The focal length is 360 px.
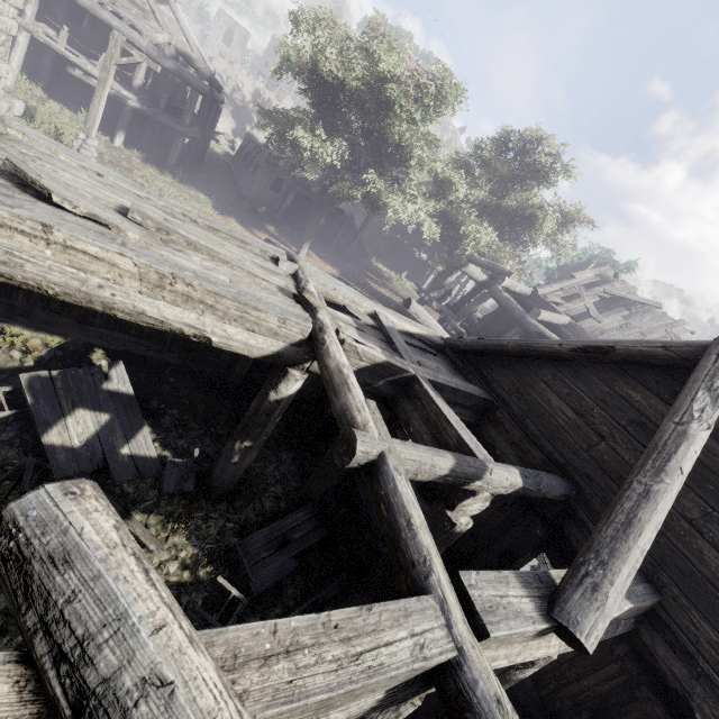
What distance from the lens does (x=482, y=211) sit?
2161 cm

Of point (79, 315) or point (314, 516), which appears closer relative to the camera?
point (79, 315)

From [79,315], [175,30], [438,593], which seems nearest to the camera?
[438,593]

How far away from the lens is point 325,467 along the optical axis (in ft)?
24.9

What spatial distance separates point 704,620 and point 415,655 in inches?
193

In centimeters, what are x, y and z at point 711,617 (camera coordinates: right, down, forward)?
(450, 329, 459)

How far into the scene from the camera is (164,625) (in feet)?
4.72

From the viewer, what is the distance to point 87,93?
18672 millimetres

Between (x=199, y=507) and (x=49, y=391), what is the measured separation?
3.26 m

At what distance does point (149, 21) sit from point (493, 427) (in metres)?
24.5

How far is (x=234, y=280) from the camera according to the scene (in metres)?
5.31

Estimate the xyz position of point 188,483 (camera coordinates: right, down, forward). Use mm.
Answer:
(-3215, 2330, 6746)

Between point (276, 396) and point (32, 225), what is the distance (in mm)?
3580

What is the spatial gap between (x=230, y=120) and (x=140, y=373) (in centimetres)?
4135

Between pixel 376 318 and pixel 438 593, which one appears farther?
pixel 376 318

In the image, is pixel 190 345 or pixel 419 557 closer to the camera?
pixel 419 557

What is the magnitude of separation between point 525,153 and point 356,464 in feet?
76.6

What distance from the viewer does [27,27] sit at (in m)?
15.4

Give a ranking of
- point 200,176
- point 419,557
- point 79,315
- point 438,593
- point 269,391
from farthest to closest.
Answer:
point 200,176
point 79,315
point 269,391
point 419,557
point 438,593

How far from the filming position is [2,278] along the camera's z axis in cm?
371

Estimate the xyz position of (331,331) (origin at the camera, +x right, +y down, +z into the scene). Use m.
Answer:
(-0.42, -0.42, 5.50)

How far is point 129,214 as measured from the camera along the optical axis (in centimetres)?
480

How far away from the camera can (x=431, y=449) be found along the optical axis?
14.4ft
